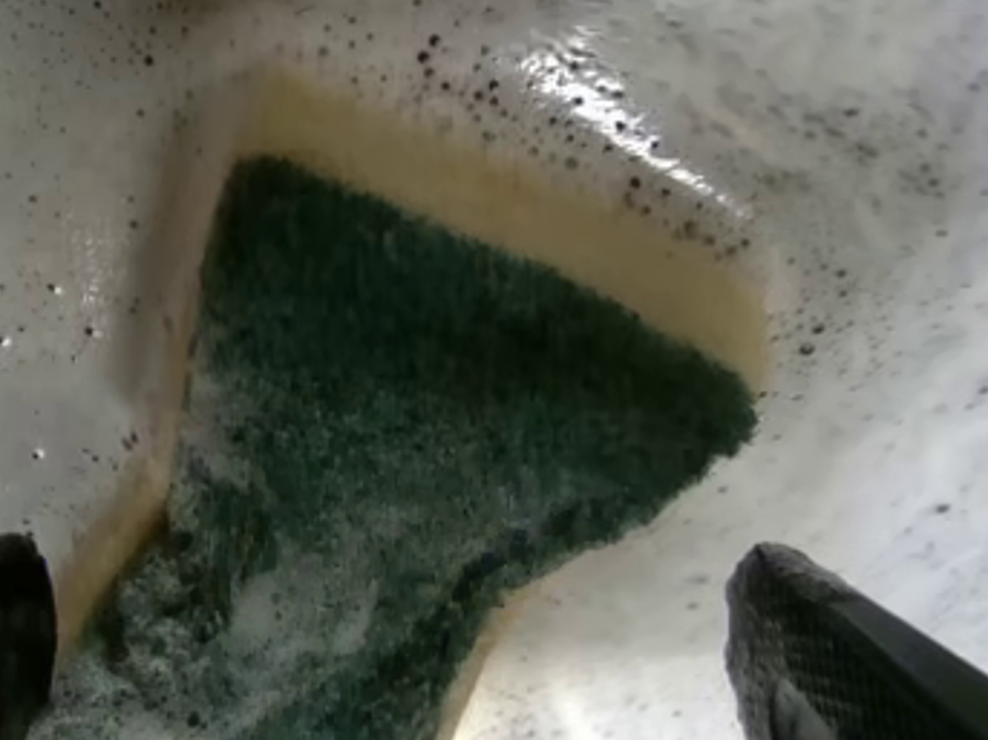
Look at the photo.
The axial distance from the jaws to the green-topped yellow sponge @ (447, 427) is 1.2 cm.
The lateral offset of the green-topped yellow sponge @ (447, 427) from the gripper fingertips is 0.7 cm to the right.
